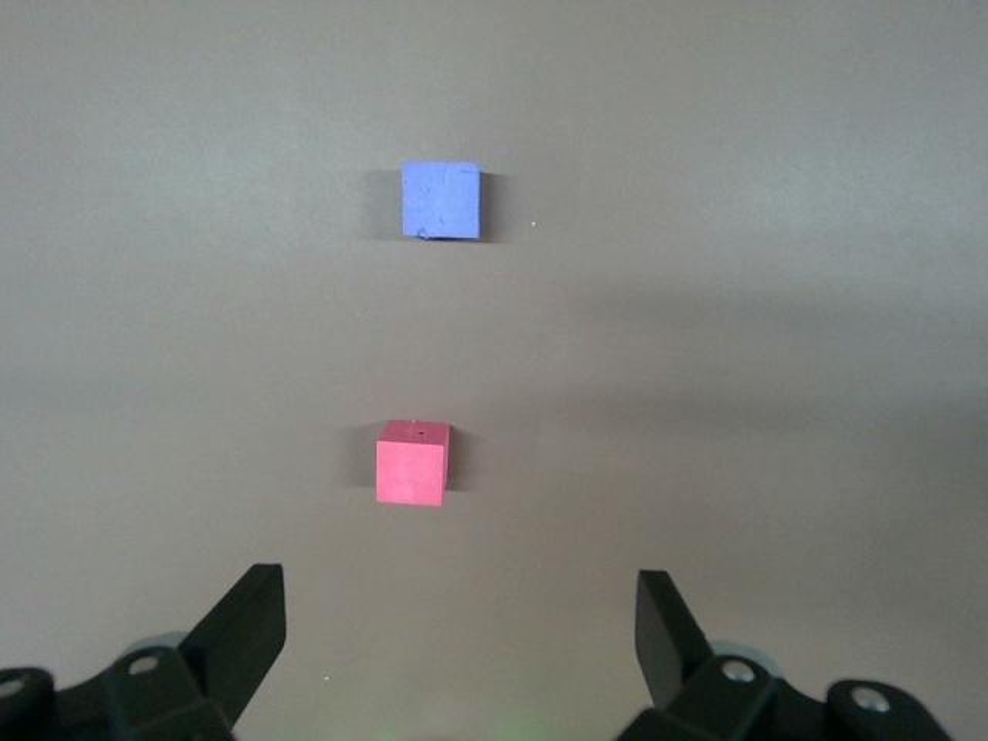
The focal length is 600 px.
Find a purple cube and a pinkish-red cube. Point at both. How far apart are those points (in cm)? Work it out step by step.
Purple cube: at (440, 201), depth ≈ 48.5 cm
Pinkish-red cube: at (412, 462), depth ≈ 53.5 cm
Difference across the image ≈ 22.1 cm
Depth difference = 53.5 - 48.5 = 5.0 cm
Straight-line distance = √(difference across the image² + depth difference²) = √(22.1² + 5.0²) = 22.7 cm
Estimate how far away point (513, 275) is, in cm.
55.4
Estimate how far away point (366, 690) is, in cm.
65.9
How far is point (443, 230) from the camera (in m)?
0.491
